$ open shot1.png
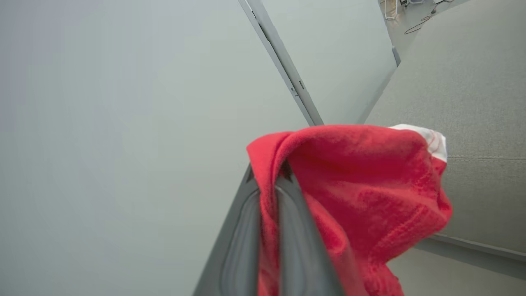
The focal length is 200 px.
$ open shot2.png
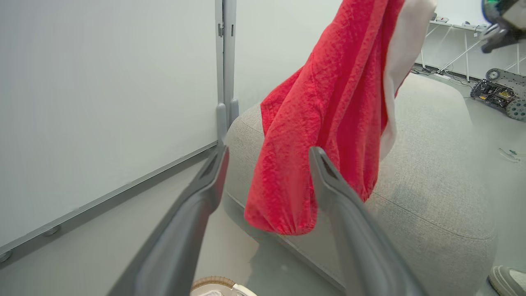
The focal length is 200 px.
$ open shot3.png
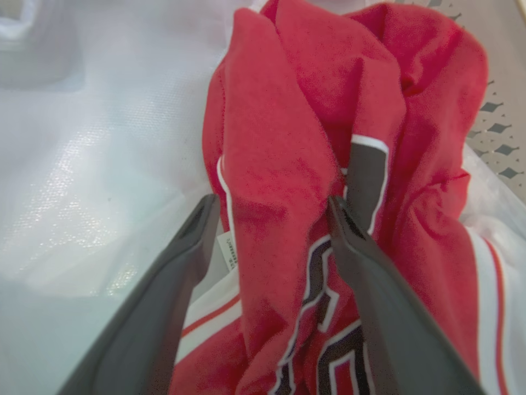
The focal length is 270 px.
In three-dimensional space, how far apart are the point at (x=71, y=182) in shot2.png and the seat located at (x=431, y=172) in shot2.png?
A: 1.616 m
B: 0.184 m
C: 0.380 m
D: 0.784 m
D
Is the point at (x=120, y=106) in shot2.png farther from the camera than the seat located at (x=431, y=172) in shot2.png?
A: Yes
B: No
A
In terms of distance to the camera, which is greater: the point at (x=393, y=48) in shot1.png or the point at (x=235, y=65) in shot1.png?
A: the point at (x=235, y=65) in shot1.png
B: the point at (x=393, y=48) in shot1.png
B
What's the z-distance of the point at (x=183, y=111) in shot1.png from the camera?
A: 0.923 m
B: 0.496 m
B
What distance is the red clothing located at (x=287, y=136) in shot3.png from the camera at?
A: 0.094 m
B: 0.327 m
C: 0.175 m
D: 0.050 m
A
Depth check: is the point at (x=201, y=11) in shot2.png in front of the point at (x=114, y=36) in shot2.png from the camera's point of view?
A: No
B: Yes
A
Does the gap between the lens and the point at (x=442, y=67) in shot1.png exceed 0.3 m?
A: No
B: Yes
B
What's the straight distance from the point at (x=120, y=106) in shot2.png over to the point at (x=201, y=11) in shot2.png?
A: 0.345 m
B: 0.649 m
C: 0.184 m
A
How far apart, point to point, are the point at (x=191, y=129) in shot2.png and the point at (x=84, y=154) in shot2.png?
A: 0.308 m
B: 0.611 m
A
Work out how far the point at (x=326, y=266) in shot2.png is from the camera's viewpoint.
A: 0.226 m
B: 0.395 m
B
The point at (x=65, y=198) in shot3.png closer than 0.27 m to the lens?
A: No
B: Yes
B
